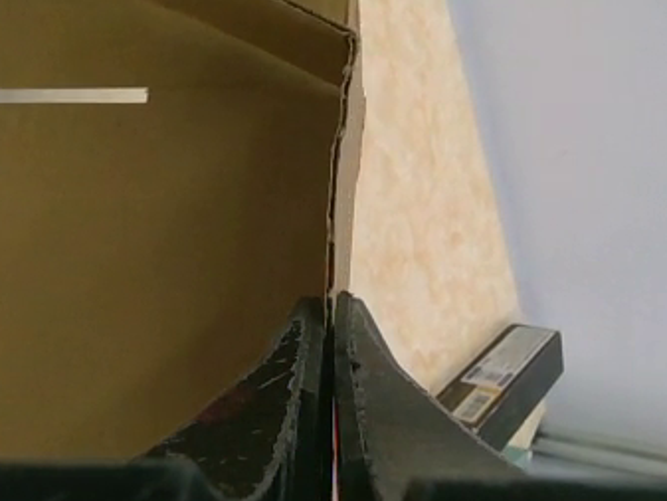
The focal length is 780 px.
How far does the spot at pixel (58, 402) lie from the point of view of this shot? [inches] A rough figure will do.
8 in
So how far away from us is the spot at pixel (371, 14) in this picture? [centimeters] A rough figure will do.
50 cm
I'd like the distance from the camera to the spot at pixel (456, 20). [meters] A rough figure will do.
0.60 m
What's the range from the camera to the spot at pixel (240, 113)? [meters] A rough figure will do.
0.19 m
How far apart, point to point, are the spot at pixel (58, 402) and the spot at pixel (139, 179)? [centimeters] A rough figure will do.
6 cm
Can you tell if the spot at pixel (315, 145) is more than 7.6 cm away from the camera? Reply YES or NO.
YES
